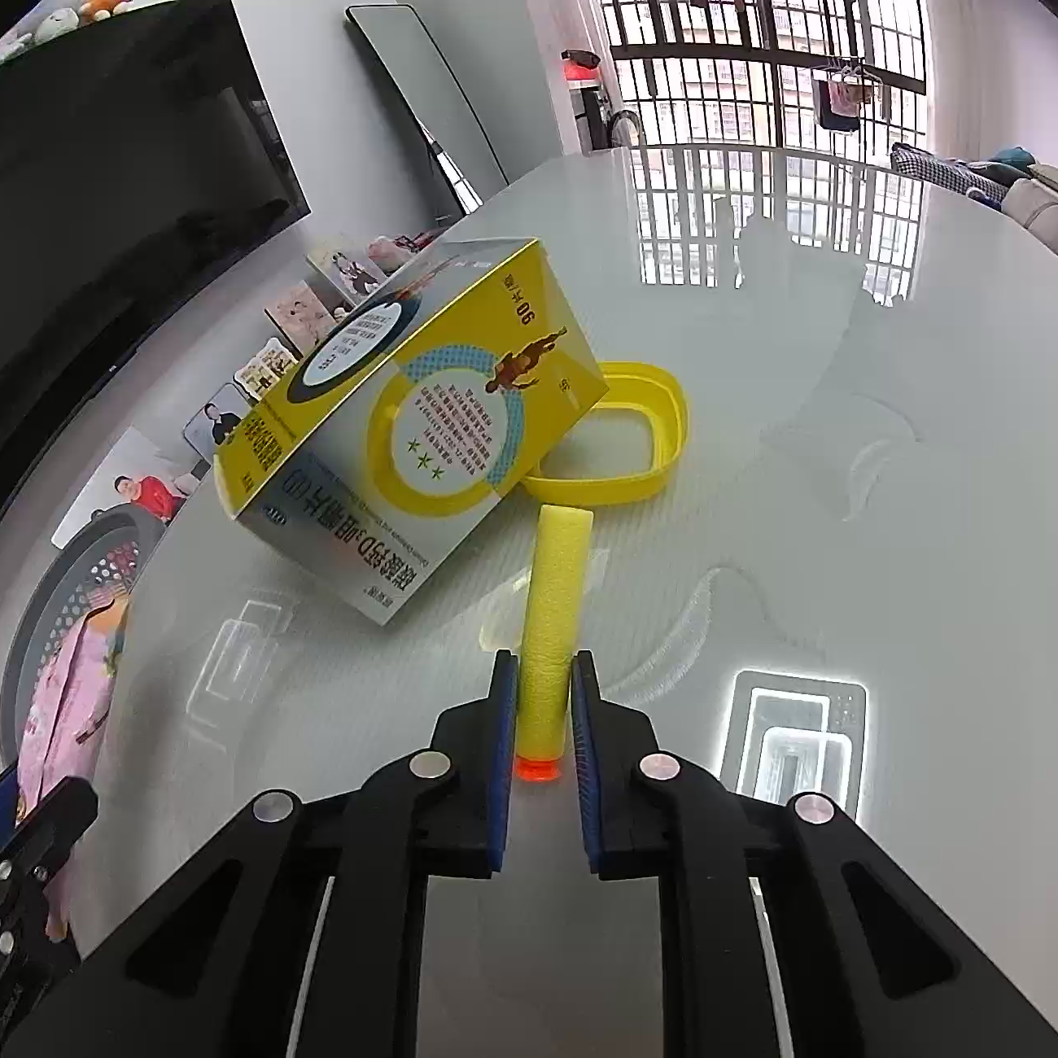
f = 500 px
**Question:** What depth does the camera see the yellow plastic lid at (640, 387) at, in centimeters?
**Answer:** 20.2 centimeters or so.

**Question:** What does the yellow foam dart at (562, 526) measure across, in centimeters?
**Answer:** I'd put it at 1.2 centimeters.

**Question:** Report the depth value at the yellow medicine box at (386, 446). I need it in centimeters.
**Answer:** Roughly 12.8 centimeters from the viewpoint.

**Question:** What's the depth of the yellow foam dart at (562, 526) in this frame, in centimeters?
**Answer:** Approximately 11.6 centimeters.

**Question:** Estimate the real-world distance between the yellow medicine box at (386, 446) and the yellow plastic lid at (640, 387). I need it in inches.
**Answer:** Straight line: 4.7 inches.

